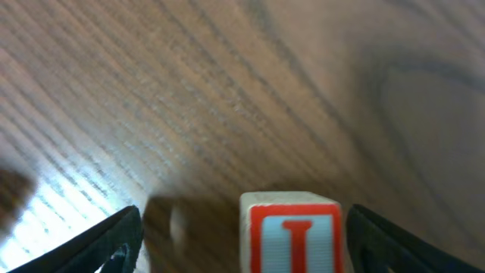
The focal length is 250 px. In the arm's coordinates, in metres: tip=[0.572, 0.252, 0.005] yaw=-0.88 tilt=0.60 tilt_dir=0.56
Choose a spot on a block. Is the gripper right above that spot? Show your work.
Block: at (290, 234)
Spot straight below the gripper: (239, 225)
Offset right in the picture ≈ 0.014 m
Offset up in the picture ≈ 0.001 m
Picture right, in the arm's axes = (cos(yaw), sin(yaw)) = (cos(-0.88), sin(-0.88)) = (0.637, -0.771)
Picture up, in the arm's axes = (-sin(yaw), cos(yaw)) = (0.771, 0.637)
Move = offset right × picture right + offset up × picture up = 0.014 × (0.637, -0.771) + 0.001 × (0.771, 0.637) = (0.010, -0.010) m
Goal = tip + move = (0.572, 0.252) + (0.010, -0.010) = (0.582, 0.242) m
Distance to move = √(0.010² + (-0.010)²) = 0.014 m
Lined up (within 0.02 m)? 0.014 < 0.02, so yes
